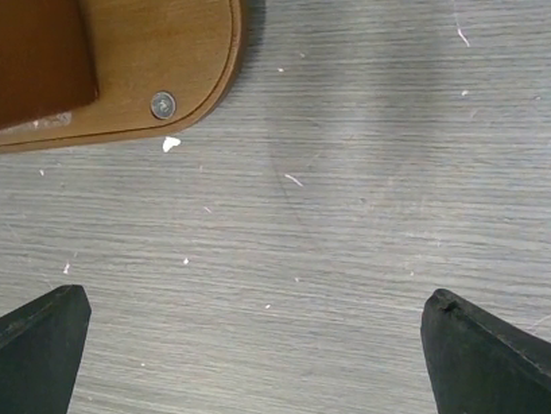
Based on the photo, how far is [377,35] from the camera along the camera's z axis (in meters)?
0.25

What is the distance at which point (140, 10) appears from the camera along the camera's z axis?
0.25 metres

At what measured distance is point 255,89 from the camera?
270 mm

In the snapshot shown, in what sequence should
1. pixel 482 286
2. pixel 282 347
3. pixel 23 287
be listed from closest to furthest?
1. pixel 482 286
2. pixel 282 347
3. pixel 23 287

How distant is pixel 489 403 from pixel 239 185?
0.20m

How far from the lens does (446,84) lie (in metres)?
0.24

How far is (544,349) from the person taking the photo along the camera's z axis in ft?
0.33

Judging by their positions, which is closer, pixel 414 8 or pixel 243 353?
pixel 414 8

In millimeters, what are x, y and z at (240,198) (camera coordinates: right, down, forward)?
(-18, -4, 290)

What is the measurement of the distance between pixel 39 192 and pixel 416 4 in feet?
0.73

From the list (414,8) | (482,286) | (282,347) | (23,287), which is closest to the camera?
(414,8)

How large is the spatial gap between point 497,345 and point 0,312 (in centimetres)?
34.1

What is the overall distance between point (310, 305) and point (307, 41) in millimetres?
129

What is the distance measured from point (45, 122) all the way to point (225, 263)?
0.11 meters

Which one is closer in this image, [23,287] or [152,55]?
[152,55]

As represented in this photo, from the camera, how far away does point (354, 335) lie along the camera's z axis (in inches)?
11.57

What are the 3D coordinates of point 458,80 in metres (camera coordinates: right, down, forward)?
(0.075, -0.052, 0.244)

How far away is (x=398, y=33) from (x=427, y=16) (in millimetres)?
13

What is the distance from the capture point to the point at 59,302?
0.13m

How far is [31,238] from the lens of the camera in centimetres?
33.8

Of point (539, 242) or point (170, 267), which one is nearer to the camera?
point (539, 242)

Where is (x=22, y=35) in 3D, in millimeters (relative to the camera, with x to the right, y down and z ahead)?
(-95, -64, 218)

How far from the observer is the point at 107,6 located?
0.820 feet
